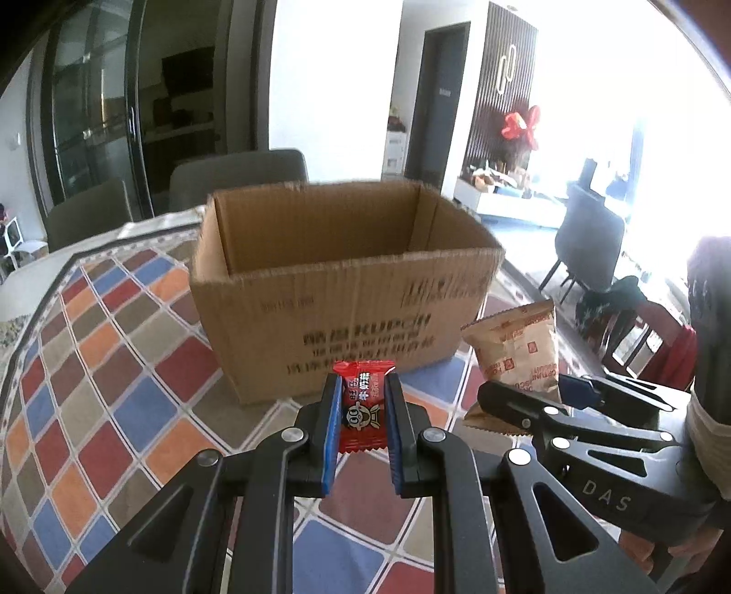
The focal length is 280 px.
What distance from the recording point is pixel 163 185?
2.464 meters

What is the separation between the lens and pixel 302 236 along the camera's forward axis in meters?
0.292

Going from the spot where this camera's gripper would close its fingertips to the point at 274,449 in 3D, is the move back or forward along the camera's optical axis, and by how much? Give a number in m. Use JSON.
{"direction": "back", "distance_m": 0.061}

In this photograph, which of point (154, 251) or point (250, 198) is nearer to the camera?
point (250, 198)

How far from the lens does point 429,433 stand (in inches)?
3.05

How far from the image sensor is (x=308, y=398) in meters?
0.255

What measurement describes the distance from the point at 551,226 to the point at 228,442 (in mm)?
3469

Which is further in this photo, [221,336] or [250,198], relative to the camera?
[250,198]

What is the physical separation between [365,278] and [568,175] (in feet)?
12.477

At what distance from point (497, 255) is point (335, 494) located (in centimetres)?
22.9

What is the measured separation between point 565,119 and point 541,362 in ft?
11.622

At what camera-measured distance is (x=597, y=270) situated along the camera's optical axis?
968 mm

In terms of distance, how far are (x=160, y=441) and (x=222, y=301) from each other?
17.6 centimetres

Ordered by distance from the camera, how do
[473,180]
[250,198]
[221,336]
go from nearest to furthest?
1. [221,336]
2. [250,198]
3. [473,180]

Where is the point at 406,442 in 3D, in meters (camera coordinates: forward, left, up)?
(0.077, -0.013, -0.040)

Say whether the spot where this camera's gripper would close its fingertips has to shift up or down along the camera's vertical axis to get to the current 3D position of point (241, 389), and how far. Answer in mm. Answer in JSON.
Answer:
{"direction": "down", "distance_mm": 32}

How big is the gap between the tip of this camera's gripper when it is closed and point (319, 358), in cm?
9.2

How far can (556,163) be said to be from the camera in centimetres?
231.8

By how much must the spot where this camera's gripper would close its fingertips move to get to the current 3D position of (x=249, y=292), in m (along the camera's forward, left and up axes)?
(0.020, 0.064, 0.045)

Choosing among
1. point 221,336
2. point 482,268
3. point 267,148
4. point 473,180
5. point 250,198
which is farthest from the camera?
point 473,180

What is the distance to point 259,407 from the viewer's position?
0.242 metres

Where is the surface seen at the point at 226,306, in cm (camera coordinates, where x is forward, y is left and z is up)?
(15.2, 8.0, 0.2)

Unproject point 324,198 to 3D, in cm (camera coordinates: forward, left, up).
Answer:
(27.1, 3.8, 11.5)

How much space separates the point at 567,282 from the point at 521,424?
2372 millimetres

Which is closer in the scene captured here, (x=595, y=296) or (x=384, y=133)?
(x=595, y=296)

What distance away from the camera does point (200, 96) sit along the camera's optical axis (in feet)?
6.818

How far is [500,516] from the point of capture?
55mm
